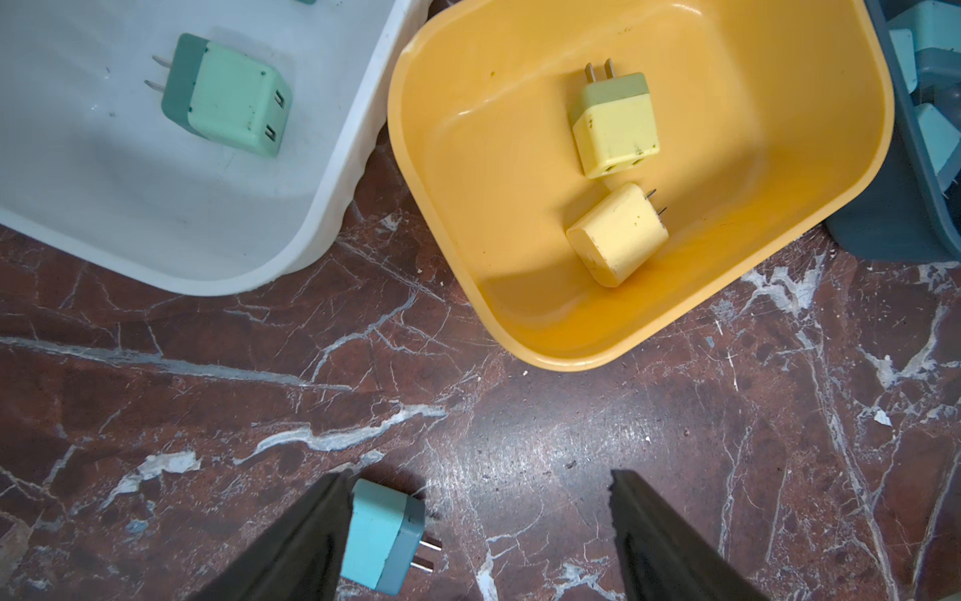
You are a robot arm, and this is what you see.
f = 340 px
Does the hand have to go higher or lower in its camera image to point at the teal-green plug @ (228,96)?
up

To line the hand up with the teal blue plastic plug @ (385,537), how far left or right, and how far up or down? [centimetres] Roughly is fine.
left: 5 centimeters / down: 10 centimeters

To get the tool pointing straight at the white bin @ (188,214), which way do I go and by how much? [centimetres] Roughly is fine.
left: 16 centimeters / up: 4 centimeters

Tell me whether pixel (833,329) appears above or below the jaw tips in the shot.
above

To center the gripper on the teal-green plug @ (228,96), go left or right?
left

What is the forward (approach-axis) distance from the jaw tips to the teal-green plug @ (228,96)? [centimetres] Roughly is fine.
approximately 13 centimeters

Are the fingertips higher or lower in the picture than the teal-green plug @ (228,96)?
lower

